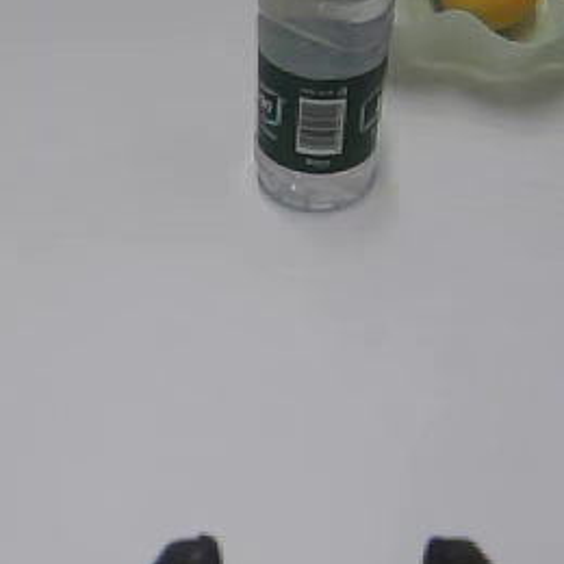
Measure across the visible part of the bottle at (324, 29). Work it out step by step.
Real size ≈ 5.5 cm
Endpoints: (258, 28), (388, 30)
Size in the image = √((388 − 258)² + (30 − 28)²) = 130 px
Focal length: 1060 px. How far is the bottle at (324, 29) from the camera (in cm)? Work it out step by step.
Depth = focal length × real size / size in the image = 1060 × 5.5 / 130 = 44.8 cm
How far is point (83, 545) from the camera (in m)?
0.382
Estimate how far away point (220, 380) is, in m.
0.435
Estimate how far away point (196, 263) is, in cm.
48.0
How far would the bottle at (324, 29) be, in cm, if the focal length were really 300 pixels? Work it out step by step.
Depth = focal length × real size / size in the image = 300 × 5.5 / 130 = 12.7 cm
